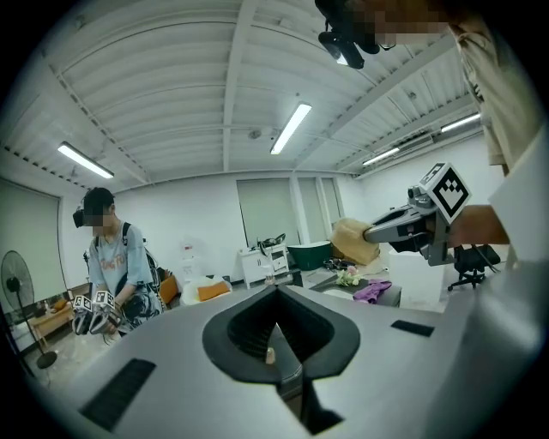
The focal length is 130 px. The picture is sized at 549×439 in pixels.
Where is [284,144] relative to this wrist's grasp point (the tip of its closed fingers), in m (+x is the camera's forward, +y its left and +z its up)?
(1.940, -0.164, 1.383)

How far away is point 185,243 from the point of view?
236.0 centimetres

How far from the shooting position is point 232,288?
8.725ft

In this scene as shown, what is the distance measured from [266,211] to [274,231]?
0.569 meters

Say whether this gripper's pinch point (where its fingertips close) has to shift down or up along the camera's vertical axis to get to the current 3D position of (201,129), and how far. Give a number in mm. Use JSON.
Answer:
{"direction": "up", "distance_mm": 1492}

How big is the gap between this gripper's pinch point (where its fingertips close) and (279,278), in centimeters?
298.2

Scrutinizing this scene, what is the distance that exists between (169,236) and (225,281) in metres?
1.643

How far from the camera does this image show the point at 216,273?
2.729m

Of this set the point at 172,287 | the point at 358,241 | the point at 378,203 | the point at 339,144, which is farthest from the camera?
the point at 378,203

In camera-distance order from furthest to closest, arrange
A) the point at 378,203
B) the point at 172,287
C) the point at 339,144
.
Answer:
the point at 378,203 → the point at 339,144 → the point at 172,287

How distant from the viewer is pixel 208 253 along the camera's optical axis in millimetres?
2724

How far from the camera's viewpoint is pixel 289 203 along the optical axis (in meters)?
3.721

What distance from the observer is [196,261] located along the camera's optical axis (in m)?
2.415

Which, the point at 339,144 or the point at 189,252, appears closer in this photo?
the point at 189,252

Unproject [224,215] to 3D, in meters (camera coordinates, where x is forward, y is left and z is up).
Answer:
(2.982, 1.203, 0.124)

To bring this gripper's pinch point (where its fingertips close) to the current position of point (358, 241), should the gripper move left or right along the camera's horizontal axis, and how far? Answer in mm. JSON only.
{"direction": "right", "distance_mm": 153}

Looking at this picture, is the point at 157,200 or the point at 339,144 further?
the point at 339,144

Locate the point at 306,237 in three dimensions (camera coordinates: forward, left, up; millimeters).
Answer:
(3690, -939, -477)

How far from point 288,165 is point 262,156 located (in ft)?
2.895

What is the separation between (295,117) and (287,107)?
0.373 metres

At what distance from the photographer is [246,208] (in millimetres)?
3247

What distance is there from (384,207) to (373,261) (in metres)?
2.884

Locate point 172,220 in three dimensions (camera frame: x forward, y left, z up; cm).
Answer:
(252.5, 233.2, 0.1)

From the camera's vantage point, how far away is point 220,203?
2.982 m

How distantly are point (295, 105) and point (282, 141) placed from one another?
604 millimetres

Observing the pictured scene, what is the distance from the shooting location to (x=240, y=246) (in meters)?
3.031
